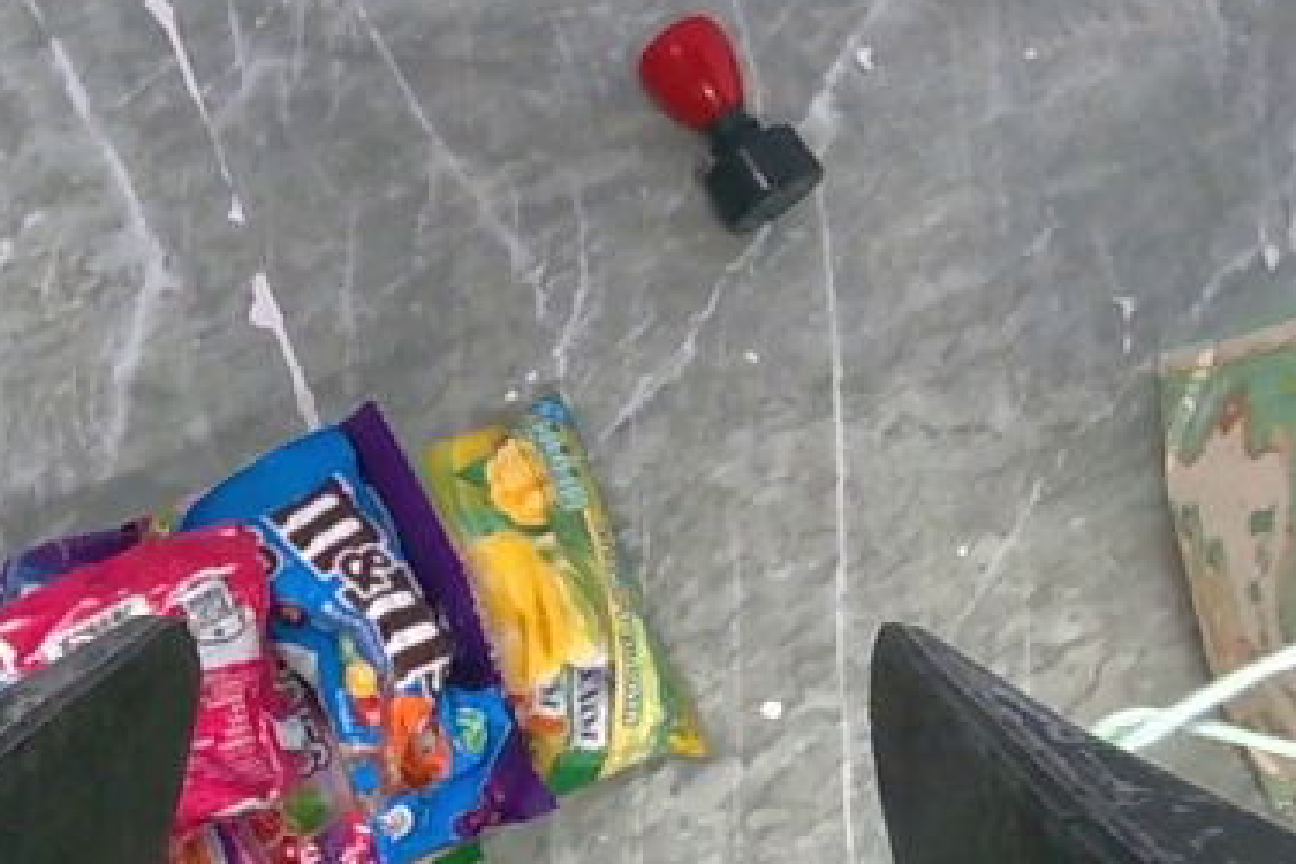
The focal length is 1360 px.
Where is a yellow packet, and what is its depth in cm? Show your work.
Pixel: (592, 682)
Opposite edges: (488, 431), (628, 766)
Span in pixels = √((628 − 488)² + (766 − 431)²) = 363 px
Actual span ≈ 11.9 cm
Distance from the camera = focal length × actual span ÷ span in pixels = 1360 × 11.9 ÷ 363 = 44.6 cm
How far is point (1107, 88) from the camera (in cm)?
57.2
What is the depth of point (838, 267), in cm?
52.6
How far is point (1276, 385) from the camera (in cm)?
44.3
